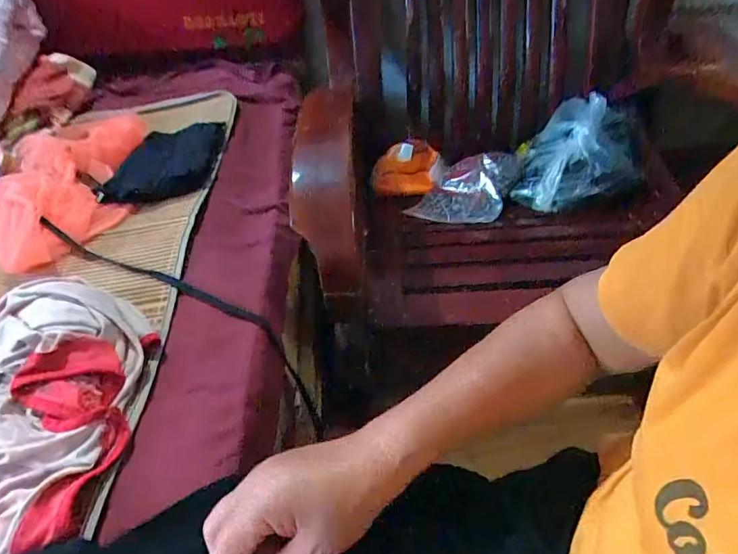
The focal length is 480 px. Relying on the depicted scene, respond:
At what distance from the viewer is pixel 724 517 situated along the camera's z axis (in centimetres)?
20.9

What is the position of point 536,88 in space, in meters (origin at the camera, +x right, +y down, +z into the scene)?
(0.326, -0.366, 0.936)

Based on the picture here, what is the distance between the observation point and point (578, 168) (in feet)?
2.565

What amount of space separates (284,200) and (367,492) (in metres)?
0.451

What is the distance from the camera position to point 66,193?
0.671 meters

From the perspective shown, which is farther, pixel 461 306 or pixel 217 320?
pixel 461 306

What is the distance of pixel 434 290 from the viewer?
69.3cm

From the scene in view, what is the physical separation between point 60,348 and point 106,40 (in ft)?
2.561

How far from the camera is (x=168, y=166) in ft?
2.193

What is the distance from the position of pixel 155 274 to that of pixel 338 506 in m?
0.370

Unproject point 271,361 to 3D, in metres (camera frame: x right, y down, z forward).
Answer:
(-0.107, 0.093, 0.523)

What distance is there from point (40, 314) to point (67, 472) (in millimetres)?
173

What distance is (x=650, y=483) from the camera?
258 mm

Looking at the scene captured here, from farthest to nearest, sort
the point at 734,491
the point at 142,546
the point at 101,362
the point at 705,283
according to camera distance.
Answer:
the point at 101,362
the point at 142,546
the point at 705,283
the point at 734,491

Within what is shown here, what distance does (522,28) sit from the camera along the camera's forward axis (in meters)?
0.802

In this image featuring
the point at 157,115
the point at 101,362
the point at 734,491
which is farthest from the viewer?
the point at 157,115

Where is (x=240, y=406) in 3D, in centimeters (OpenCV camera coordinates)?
(-12.4, 12.5, 46.2)

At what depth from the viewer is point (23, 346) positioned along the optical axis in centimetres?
42.6

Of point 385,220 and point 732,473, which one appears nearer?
point 732,473

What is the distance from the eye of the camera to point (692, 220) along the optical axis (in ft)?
0.928

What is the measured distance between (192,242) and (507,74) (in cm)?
65.7

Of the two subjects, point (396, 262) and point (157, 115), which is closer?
point (396, 262)

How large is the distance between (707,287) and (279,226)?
511mm
